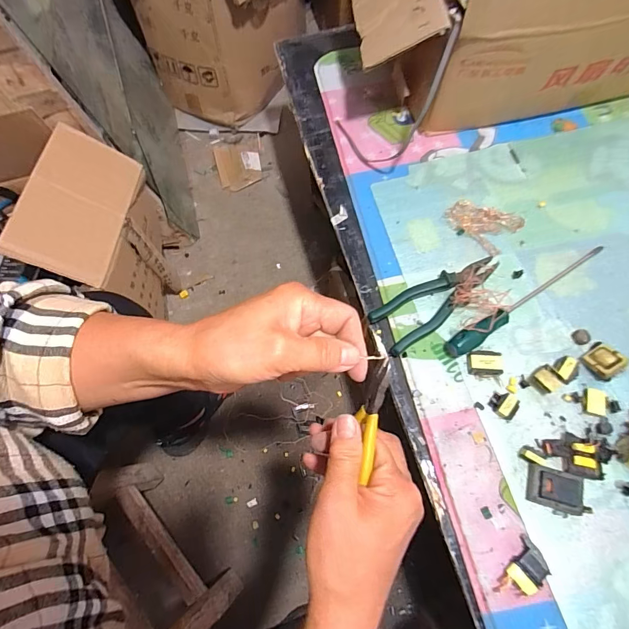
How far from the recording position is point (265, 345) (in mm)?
231

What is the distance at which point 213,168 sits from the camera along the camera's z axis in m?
1.062

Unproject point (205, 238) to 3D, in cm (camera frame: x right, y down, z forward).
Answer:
(-27.2, -19.0, 96.9)

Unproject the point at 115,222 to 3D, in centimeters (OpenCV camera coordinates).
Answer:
(-31.1, -14.4, 60.8)

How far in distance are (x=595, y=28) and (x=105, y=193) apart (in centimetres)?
73.5

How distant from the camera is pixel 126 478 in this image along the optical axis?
2.056 ft

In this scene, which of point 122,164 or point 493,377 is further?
point 122,164

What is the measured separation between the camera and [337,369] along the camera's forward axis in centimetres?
25.6

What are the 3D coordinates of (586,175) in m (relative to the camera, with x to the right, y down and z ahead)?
(0.441, -0.226, 0.630)

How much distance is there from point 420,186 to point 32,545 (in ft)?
2.083

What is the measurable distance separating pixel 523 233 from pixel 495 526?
40.9cm

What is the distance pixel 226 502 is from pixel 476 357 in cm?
52.6

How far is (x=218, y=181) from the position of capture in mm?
1041

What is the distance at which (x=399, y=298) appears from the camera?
0.551 metres

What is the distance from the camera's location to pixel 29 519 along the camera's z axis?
0.231 metres

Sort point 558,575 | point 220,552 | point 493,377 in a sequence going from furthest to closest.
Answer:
point 220,552 > point 493,377 > point 558,575

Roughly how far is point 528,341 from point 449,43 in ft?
1.350

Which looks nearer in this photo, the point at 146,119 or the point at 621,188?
the point at 621,188

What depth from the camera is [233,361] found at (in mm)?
231

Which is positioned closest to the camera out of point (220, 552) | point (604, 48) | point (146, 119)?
point (604, 48)

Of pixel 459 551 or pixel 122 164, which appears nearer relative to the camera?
pixel 459 551

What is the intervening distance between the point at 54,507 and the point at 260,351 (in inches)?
6.75

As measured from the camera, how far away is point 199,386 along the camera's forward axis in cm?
26.3
